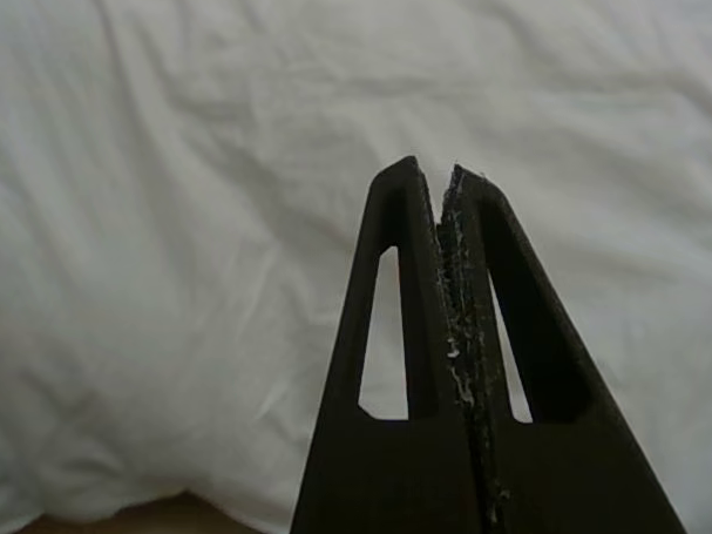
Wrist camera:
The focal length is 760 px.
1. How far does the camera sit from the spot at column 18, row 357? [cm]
46.6
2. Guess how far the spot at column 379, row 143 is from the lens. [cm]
40.0
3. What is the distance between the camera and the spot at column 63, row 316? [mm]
448
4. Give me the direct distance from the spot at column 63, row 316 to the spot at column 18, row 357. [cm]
4.6
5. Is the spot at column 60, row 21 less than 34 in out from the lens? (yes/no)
yes
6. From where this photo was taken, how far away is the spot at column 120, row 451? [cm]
51.6
